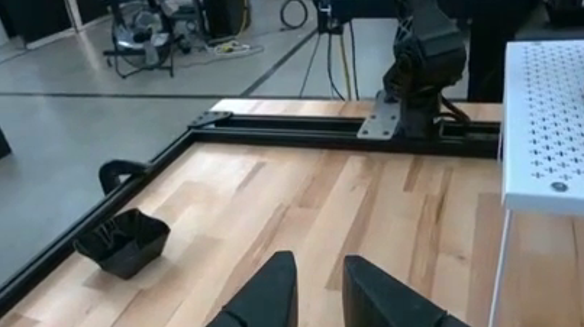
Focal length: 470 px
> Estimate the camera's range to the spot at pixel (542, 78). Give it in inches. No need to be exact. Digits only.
17
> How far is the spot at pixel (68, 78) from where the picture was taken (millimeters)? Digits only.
4265
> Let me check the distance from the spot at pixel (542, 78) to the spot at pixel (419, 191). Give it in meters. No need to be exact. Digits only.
0.19
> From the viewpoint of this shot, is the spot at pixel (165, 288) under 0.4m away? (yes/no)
No.
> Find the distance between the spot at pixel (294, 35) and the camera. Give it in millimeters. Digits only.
4512
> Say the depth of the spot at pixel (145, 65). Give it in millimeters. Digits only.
4288
